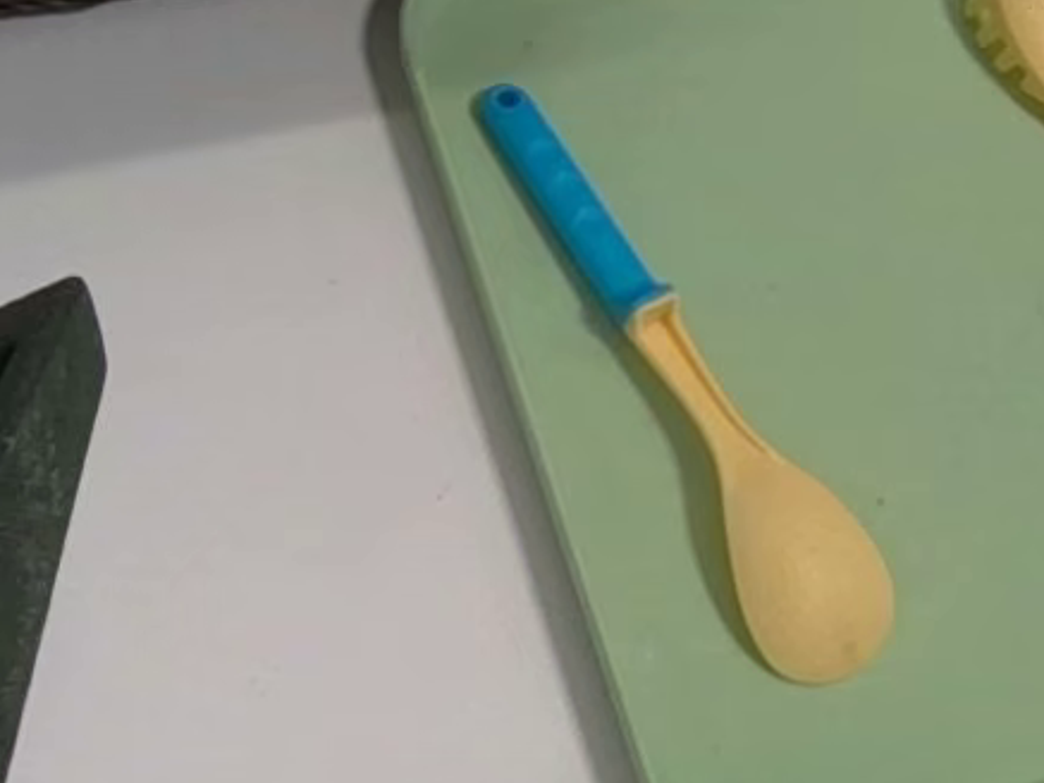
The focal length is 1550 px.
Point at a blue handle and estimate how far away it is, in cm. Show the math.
Position in the image: (514, 125)
Endpoints: (488, 92), (642, 307)
Size in pixels = √((642 − 488)² + (307 − 92)²) = 264 px
Physical size ≈ 7.3 cm
Depth = focal length × physical size / size in pixels = 1550 × 7.3 / 264 = 42.9 cm
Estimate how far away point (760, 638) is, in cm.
37.4
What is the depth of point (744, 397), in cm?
40.4
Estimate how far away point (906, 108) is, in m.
0.452
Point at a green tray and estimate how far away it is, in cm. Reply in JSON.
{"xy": [866, 213], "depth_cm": 43.5}
